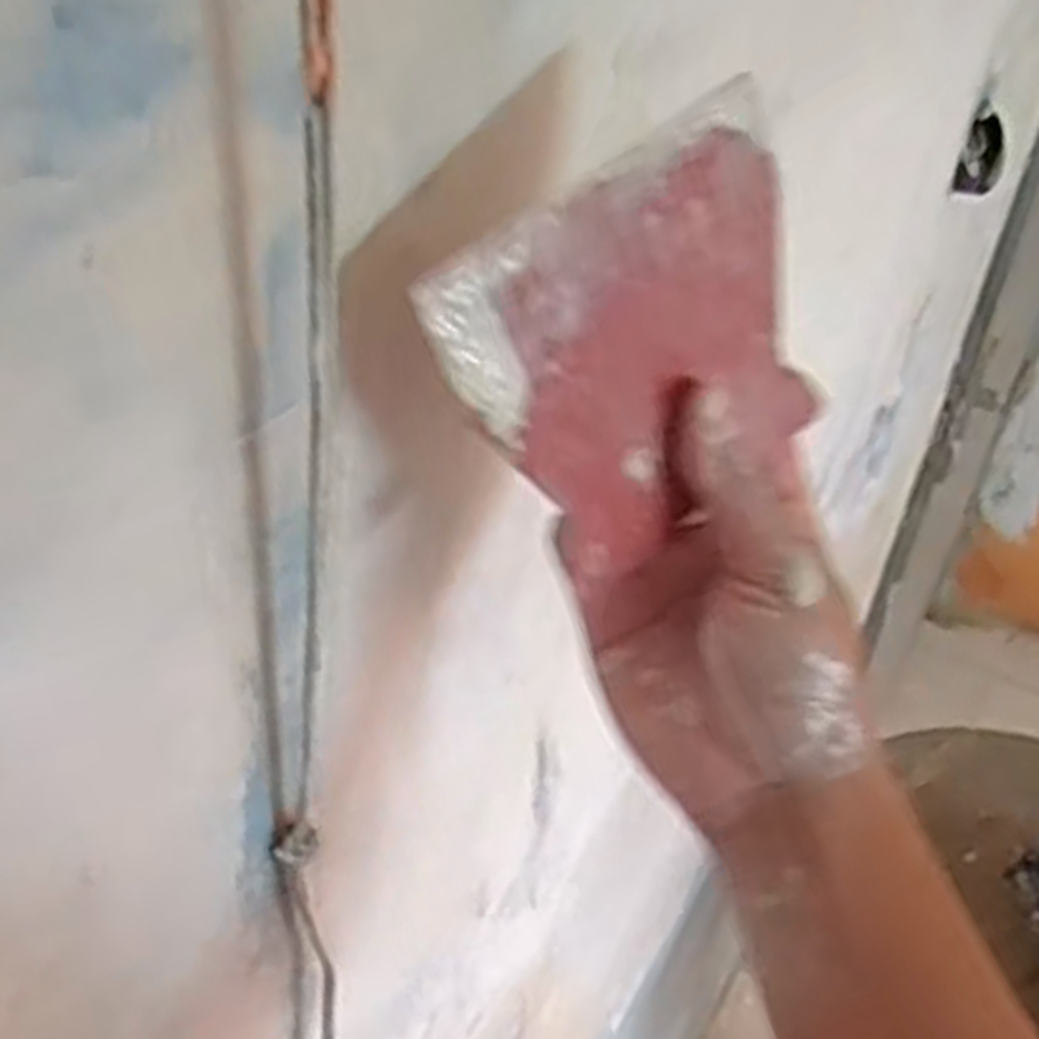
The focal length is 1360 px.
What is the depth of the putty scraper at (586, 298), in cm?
38.6
